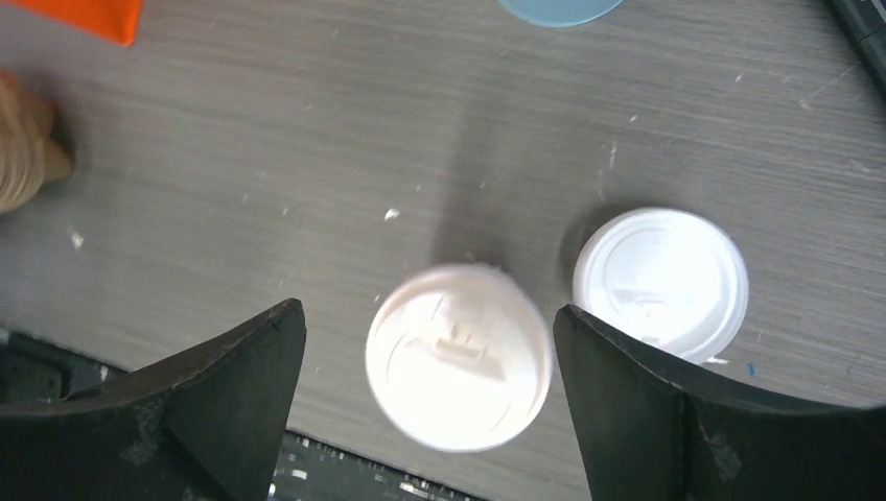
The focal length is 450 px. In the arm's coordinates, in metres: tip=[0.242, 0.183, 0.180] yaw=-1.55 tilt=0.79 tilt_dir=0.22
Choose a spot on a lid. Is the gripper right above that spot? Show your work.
Lid: pixel (659, 281)
Spot straight below the gripper: (455, 283)
Offset right in the image ~ 0.105 m
Offset up in the image ~ -0.008 m
Image right, in the arm's axes = (cos(yaw), sin(yaw)) = (cos(-1.55), sin(-1.55)) = (0.021, -1.000)
Image up, in the arm's axes = (-sin(yaw), cos(yaw)) = (1.000, 0.021)
Move = offset right * image right + offset up * image up = 0.105 * (0.021, -1.000) + (-0.008) * (1.000, 0.021) = (-0.006, -0.105) m
New position = tip + move = (0.242, 0.183) + (-0.006, -0.105) = (0.236, 0.078) m
Length of the move = sqrt((-0.006)**2 + (-0.105)**2) = 0.105 m
Lined up (within 0.02 m)? 0.105 >= 0.02, so no
